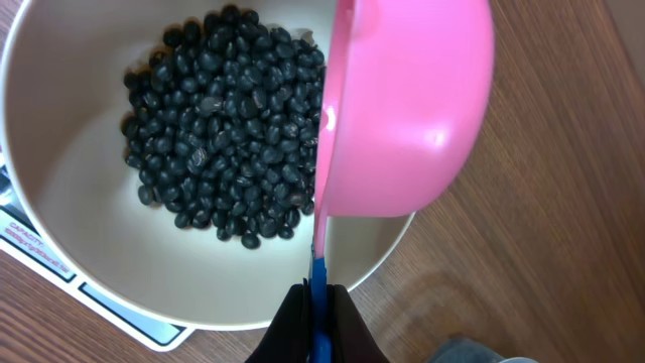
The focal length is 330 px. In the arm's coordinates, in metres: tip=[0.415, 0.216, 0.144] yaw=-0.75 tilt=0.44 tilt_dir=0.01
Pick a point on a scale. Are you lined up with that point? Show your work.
Scale: pixel (159, 336)
Where the gripper would land: (263, 217)
Error right in the image ≈ -0.065 m
Error up in the image ≈ -0.084 m
Image right, in the arm's axes = (cos(yaw), sin(yaw)) = (cos(-0.75), sin(-0.75)) = (0.732, -0.682)
Image up, in the arm's axes = (-sin(yaw), cos(yaw)) = (0.682, 0.732)
Move = error right × image right + error up × image up = -0.065 × (0.732, -0.682) + (-0.084) × (0.682, 0.732) = (-0.105, -0.017) m
Goal = tip + move = (0.415, 0.216) + (-0.105, -0.017) = (0.310, 0.199) m
Distance to move = √((-0.105)² + (-0.017)²) = 0.106 m
Lined up (within 0.02 m)? 0.106 ≥ 0.02, so no
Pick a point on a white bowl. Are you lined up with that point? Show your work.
White bowl: pixel (205, 283)
Where the gripper would land: (263, 217)
Error right in the image ≈ -0.033 m
Error up in the image ≈ -0.023 m
Image right, in the arm's axes = (cos(yaw), sin(yaw)) = (cos(-0.75), sin(-0.75)) = (0.732, -0.682)
Image up, in the arm's axes = (-sin(yaw), cos(yaw)) = (0.682, 0.732)
Move = error right × image right + error up × image up = -0.033 × (0.732, -0.682) + (-0.023) × (0.682, 0.732) = (-0.040, 0.006) m
Goal = tip + move = (0.415, 0.216) + (-0.040, 0.006) = (0.375, 0.222) m
Distance to move = √((-0.040)² + 0.006²) = 0.040 m
Lined up (within 0.02 m)? 0.040 ≥ 0.02, so no
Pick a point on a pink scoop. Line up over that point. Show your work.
Pink scoop: pixel (408, 80)
Where the gripper would land: (263, 217)
Error right in the image ≈ 0.020 m
Error up in the image ≈ 0.062 m
Image right, in the arm's axes = (cos(yaw), sin(yaw)) = (cos(-0.75), sin(-0.75)) = (0.732, -0.682)
Image up, in the arm's axes = (-sin(yaw), cos(yaw)) = (0.682, 0.732)
Move = error right × image right + error up × image up = 0.020 × (0.732, -0.682) + 0.062 × (0.682, 0.732) = (0.057, 0.032) m
Goal = tip + move = (0.415, 0.216) + (0.057, 0.032) = (0.472, 0.248) m
Distance to move = √(0.057² + 0.032²) = 0.065 m
Lined up before the move (within 0.02 m)? 0.065 ≥ 0.02, so no
